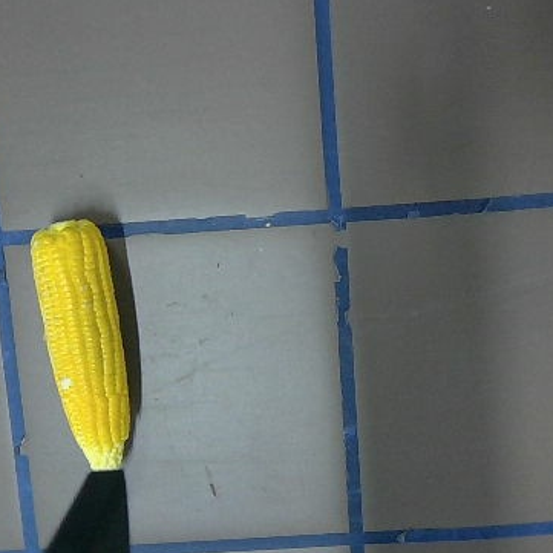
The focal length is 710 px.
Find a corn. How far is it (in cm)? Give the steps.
Location: (75, 294)
Edges: (49, 352), (120, 339)
Apparent span = sqrt((120 - 49)**2 + (352 - 339)**2) = 72 px
Physical span ~ 4.7 cm
Depth = focal length * physical span / apparent span = 710 * 4.7 / 72 = 46.3 cm
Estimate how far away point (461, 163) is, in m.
0.490
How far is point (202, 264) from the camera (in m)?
0.506
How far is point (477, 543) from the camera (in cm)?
52.9
